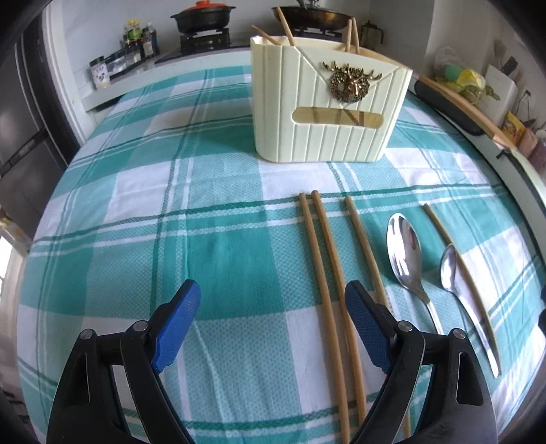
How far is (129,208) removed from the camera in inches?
7.25

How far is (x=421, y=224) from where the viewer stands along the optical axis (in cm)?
17.8

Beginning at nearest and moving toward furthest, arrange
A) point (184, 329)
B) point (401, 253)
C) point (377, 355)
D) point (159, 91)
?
point (377, 355)
point (184, 329)
point (401, 253)
point (159, 91)

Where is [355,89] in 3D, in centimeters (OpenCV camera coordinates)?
(7.4, -12.0, 14.7)

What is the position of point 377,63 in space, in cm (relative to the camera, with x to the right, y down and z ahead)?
(9.2, -14.1, 12.5)

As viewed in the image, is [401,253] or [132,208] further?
[132,208]

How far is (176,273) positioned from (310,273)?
103mm

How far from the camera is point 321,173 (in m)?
0.212

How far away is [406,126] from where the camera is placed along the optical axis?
302mm

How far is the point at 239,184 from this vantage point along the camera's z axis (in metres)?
0.202

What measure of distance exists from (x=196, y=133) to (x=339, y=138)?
18.8 cm

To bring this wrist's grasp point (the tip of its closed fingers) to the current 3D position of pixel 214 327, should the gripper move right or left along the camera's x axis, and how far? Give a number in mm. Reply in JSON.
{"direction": "left", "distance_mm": 39}

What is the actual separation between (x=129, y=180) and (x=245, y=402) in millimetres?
253

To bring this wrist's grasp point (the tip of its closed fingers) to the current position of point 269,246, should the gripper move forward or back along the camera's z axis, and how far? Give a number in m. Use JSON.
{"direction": "forward", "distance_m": 0.034}

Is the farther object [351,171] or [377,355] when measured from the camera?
[351,171]

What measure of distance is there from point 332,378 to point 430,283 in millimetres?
117

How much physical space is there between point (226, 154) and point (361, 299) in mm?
205

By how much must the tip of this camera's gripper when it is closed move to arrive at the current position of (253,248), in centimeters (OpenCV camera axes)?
(-1.3, -1.7, 3.2)

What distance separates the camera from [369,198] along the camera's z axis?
195mm

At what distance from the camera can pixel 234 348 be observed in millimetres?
120

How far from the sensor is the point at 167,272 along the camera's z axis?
14.9 cm

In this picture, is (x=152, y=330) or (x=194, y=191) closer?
(x=152, y=330)

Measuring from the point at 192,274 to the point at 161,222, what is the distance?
0.063 meters

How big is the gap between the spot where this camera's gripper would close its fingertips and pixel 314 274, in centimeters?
3.9

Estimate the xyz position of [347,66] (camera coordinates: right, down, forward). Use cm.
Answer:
(6.3, -13.3, 13.0)

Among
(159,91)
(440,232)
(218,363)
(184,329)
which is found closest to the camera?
(184,329)

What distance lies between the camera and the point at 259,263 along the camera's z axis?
15.6 cm
